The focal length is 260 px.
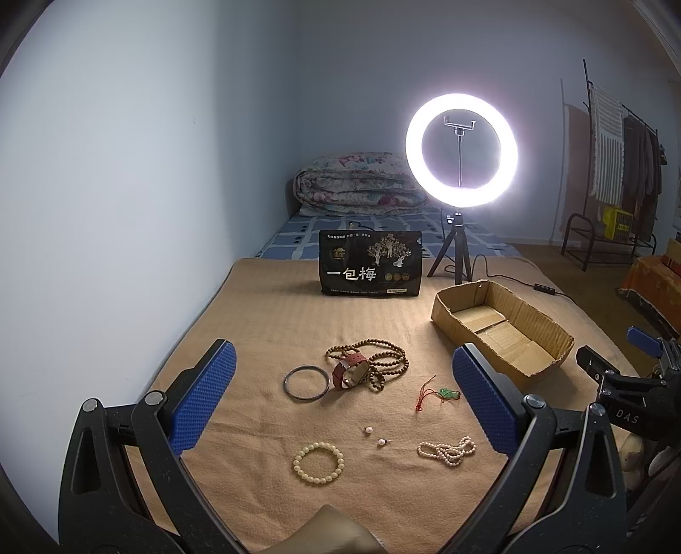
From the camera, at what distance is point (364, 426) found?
1.006 feet

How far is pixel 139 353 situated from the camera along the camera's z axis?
0.34 m

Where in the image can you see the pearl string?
(447, 449)

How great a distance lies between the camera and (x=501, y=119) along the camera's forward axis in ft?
1.40

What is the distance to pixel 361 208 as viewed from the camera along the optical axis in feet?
4.36

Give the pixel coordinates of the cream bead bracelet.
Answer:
(317, 462)

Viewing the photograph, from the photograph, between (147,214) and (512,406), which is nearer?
(512,406)

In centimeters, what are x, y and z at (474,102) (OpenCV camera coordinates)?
(27.8, -34.6, 41.6)

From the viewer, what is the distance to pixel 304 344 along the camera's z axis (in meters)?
0.46

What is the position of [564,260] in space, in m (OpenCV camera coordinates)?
(1.795, -0.070, 1.542)

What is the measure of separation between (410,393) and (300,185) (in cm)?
113.6

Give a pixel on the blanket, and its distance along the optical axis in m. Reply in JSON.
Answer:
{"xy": [272, 323], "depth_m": 0.514}

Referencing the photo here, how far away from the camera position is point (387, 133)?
1.55 metres

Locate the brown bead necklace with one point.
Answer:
(382, 362)

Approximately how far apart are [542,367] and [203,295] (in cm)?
73.6

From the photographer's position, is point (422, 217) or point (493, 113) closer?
point (493, 113)

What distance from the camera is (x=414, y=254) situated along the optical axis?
580mm

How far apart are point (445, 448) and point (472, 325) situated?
0.27 metres

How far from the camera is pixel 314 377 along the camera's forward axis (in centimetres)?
38.7

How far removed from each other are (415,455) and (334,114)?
1775 millimetres

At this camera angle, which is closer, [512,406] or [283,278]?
[512,406]
